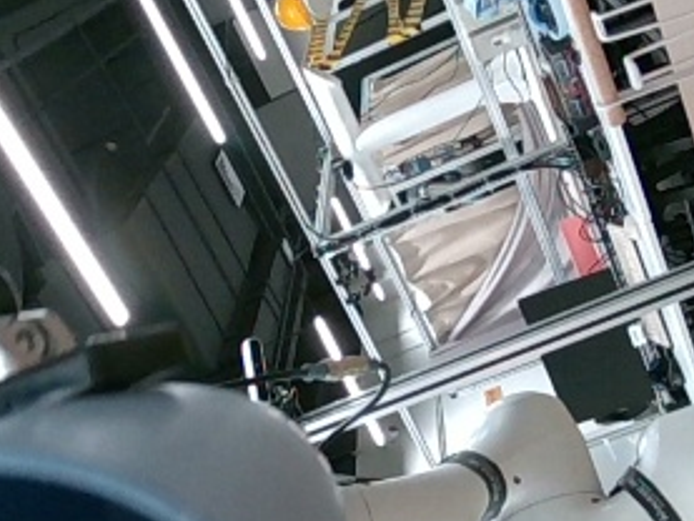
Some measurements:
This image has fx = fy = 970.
is point <660, 434> behind point <206, 477> depth-wise
Yes or no? yes
Could you tell me how far apart point <206, 477> and point <382, 509> really are? Tell me briefly. The distance is about 55.8 centimetres.
Judging from the image, how far is point <685, 437> from point <660, 434>? Tell me briefly. Estimated: 2.2 centimetres.
Figure out whether point <229, 419> or point <382, 509> is nearer the camera. Tell me briefly. That's point <229, 419>.
